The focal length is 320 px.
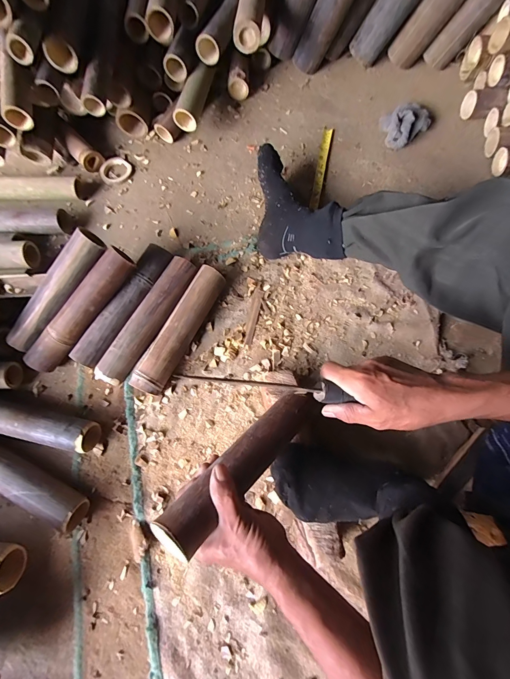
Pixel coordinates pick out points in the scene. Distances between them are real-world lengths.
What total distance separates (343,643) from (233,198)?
0.769 m

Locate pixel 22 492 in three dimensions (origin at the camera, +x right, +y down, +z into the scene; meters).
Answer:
(-0.378, 0.249, 0.515)

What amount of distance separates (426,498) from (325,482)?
0.163 m

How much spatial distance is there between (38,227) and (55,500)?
0.562 meters

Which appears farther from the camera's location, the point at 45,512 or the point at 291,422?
the point at 45,512

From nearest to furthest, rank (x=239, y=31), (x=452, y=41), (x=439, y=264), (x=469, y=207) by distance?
(x=469, y=207)
(x=439, y=264)
(x=239, y=31)
(x=452, y=41)

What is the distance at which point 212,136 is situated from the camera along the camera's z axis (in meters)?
0.795

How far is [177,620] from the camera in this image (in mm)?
497

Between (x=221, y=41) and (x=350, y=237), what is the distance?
57.0 centimetres

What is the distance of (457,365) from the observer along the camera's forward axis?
579 millimetres

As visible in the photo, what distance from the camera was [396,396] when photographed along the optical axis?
349mm

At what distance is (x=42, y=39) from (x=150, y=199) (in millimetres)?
311

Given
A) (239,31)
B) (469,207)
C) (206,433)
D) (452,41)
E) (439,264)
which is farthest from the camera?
(452,41)

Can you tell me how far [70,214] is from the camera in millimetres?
752

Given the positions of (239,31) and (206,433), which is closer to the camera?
(206,433)

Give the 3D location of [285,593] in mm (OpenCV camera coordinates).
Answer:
(31, 260, 324)

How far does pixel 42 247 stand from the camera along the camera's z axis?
727 mm

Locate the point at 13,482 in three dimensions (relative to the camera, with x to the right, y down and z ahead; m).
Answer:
(-0.397, 0.236, 0.520)

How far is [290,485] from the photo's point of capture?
18.54 inches

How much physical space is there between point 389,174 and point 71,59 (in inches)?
27.39

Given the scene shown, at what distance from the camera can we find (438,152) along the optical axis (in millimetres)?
739

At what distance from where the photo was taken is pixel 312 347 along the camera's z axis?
24.45 inches

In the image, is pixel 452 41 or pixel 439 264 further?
pixel 452 41
